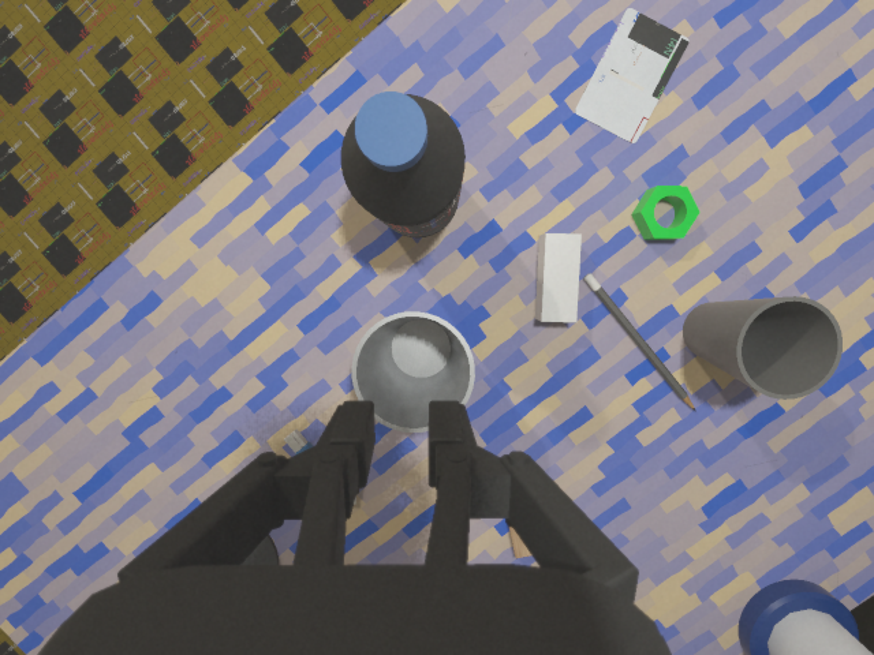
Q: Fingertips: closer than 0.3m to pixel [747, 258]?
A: No.
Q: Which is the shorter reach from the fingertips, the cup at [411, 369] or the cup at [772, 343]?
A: The cup at [411, 369] is the closer one.
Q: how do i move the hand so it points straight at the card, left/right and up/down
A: Just 0.163m to the right and 0.139m up.
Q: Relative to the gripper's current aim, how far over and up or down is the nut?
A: Adjust 0.201m to the right and 0.039m up.
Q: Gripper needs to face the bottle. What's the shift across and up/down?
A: The move is 0.005m to the left and 0.082m up.
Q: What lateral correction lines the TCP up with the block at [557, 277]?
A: Roughly 0.104m to the right for the block at [557, 277].
